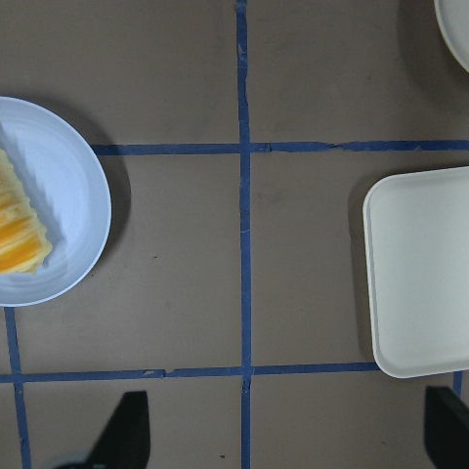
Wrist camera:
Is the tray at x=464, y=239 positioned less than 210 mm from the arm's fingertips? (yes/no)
No.
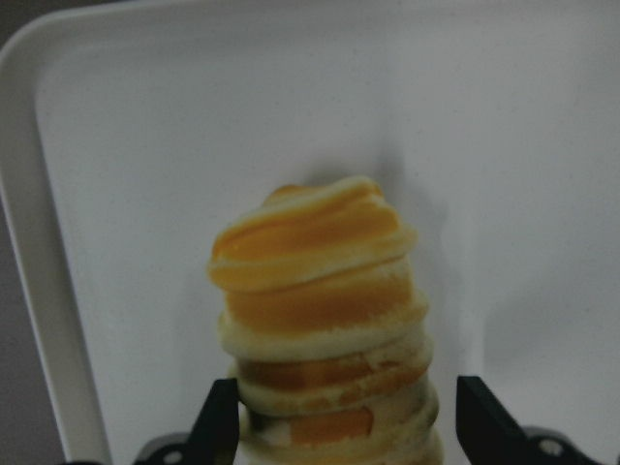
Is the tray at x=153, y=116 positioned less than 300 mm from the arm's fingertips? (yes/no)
Yes.
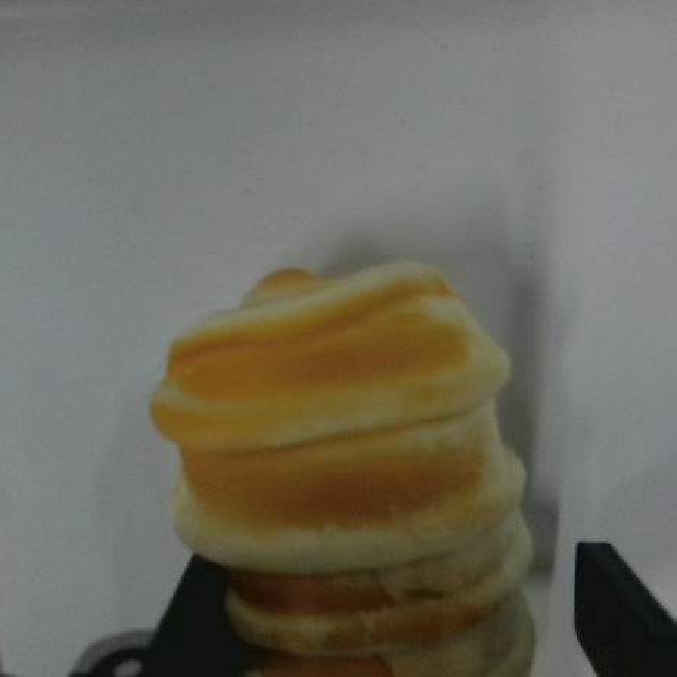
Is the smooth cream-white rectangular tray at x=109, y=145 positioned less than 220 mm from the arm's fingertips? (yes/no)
Yes.
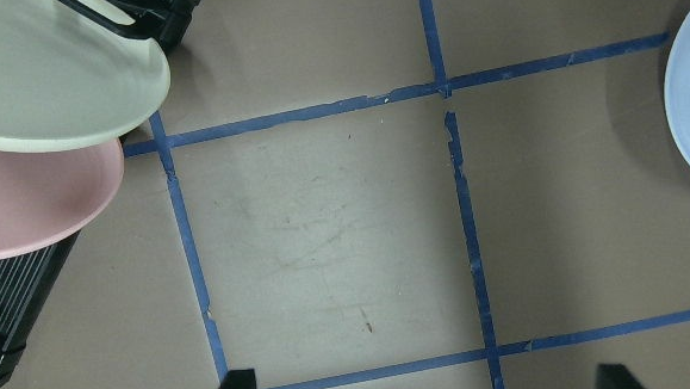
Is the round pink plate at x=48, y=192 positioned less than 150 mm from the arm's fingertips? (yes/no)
No.
